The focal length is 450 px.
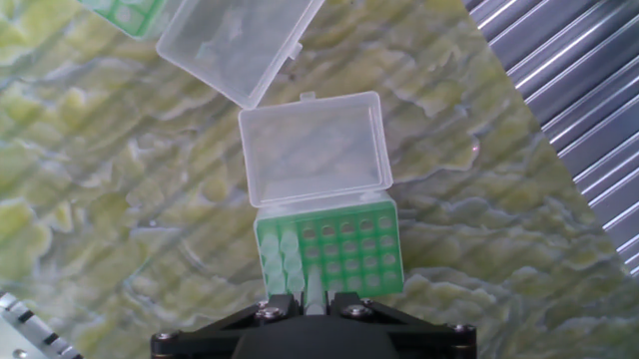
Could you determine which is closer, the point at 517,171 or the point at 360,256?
the point at 360,256

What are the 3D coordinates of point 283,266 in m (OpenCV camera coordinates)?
(-0.034, 0.079, 0.391)

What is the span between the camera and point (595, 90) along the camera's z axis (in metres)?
0.519

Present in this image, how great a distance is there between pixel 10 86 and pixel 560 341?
727 millimetres

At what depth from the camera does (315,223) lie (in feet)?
1.286

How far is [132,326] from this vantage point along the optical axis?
1.815 feet

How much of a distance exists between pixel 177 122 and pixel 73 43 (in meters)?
0.126

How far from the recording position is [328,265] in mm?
398

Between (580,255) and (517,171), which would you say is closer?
(517,171)

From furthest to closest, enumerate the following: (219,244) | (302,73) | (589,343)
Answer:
(589,343) → (219,244) → (302,73)

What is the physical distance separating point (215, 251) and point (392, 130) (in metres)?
0.252

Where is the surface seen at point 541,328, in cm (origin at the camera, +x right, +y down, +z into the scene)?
(28.9, 20.2, 59.8)

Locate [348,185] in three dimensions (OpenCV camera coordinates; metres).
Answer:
(0.030, 0.012, 0.515)

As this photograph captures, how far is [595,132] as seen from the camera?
53.3 cm

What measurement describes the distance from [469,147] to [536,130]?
7.9 cm

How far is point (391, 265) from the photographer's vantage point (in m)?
0.404

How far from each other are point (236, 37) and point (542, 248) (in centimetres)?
44.4

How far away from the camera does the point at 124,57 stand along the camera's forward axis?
0.468 meters

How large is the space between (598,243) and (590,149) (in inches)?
4.92

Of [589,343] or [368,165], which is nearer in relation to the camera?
[368,165]

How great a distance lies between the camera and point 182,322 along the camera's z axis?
557 mm

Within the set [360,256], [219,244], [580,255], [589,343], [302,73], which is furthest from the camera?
[589,343]

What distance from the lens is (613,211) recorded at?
56.3 centimetres
